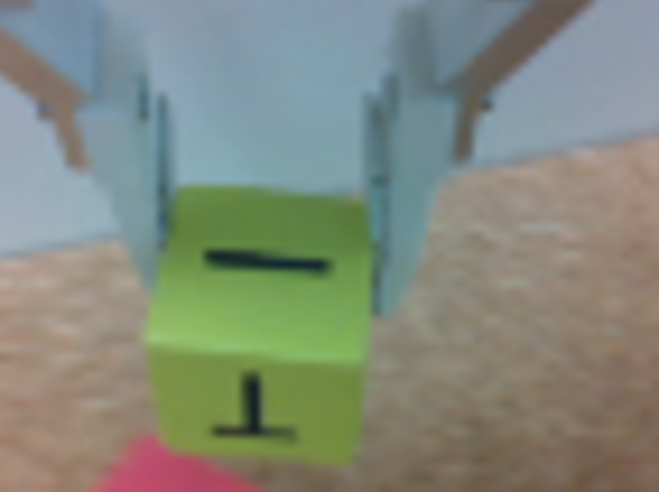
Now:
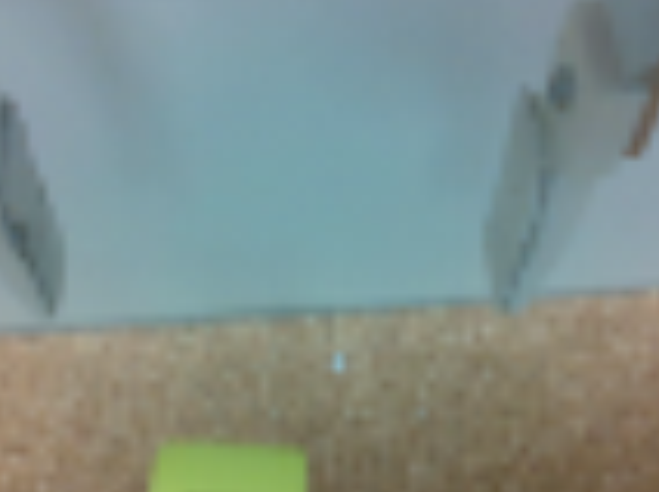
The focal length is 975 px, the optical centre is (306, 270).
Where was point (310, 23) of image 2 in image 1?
out of view
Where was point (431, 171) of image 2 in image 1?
out of view
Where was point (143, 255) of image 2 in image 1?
out of view
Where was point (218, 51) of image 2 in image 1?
out of view
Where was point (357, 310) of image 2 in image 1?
out of view
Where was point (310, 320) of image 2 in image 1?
out of view
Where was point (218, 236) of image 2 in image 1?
out of view
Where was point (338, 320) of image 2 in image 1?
out of view
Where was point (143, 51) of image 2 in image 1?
out of view
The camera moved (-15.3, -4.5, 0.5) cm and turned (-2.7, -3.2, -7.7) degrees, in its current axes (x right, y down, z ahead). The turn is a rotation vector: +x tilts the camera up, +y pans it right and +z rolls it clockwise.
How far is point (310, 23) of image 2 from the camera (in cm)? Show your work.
Same point in image 1: out of view, so can't triangulate
Estimated depth ≈ 24.7 cm
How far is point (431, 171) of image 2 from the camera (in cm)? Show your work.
Same point in image 1: out of view, so can't triangulate
Estimated depth ≈ 29.0 cm
